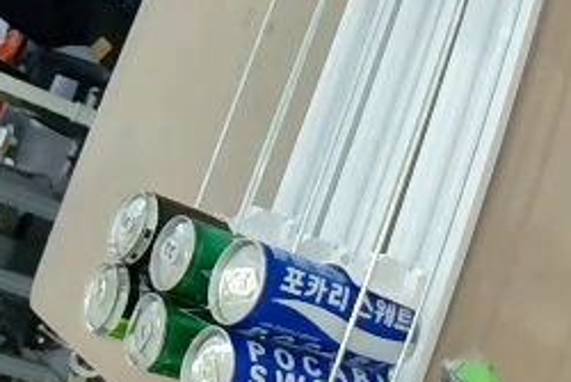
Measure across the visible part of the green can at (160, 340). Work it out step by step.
Real size: about 4.4 cm
Opposite edges: (145, 369), (176, 310)
Size in pixels = sqrt((176 - 145)^2 + (369 - 310)^2) = 67 px
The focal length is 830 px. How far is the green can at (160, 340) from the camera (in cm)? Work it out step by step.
Depth = focal length * real size / size in pixels = 830 * 4.4 / 67 = 54.5 cm
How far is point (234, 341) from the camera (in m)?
0.461
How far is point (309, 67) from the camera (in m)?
0.750
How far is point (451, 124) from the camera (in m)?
0.572
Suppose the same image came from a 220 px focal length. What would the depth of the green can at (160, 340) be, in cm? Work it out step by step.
Depth = focal length * real size / size in pixels = 220 * 4.4 / 67 = 14.4 cm
